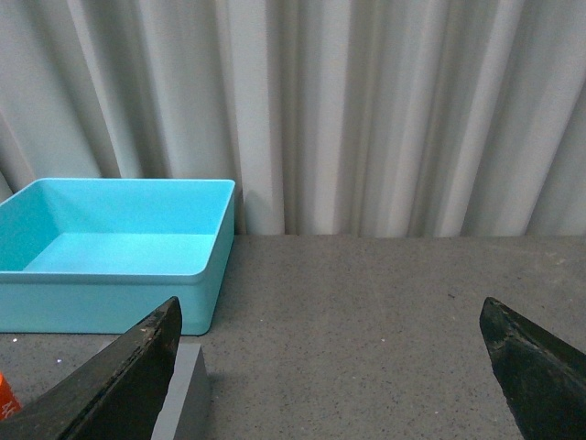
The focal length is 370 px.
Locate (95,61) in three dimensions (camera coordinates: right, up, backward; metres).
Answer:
(-0.265, 0.218, -0.484)

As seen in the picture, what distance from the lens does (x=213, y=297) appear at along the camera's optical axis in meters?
0.46

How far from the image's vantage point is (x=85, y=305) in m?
0.40

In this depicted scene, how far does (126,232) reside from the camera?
62.1cm

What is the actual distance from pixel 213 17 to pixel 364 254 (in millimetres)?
408

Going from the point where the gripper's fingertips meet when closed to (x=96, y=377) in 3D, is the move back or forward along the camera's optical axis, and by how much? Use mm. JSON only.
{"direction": "back", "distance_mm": 32}

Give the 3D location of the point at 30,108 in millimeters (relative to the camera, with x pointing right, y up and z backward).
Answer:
(-373, 164, -512)

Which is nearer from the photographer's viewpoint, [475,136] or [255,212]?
[475,136]

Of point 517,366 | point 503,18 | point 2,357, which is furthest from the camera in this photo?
point 503,18

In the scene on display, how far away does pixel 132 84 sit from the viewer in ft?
1.78

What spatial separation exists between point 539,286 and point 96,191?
2.259 ft

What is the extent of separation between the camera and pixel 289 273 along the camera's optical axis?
1.770ft

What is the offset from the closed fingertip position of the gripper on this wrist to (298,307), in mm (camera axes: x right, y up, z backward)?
(-1, -86, -378)

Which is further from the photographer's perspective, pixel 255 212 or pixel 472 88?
pixel 255 212

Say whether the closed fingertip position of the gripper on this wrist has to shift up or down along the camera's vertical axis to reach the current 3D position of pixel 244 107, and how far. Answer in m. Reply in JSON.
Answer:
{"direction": "up", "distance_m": 0.192}

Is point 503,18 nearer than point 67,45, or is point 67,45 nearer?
point 503,18

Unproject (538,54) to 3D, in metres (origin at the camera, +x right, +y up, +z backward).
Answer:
(0.345, 0.239, -0.507)

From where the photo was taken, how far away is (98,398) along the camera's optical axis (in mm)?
64

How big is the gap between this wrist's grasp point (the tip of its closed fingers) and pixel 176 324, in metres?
0.04

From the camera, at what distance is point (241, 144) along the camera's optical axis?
0.56 meters

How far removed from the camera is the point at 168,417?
10.48 inches

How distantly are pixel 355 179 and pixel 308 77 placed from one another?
0.601 feet

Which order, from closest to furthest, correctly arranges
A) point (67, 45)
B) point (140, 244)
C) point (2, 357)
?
point (2, 357), point (67, 45), point (140, 244)

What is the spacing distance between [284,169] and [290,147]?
0.122 ft

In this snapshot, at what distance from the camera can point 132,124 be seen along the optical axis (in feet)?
1.83

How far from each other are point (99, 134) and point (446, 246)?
0.59 metres

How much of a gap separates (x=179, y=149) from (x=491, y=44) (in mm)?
465
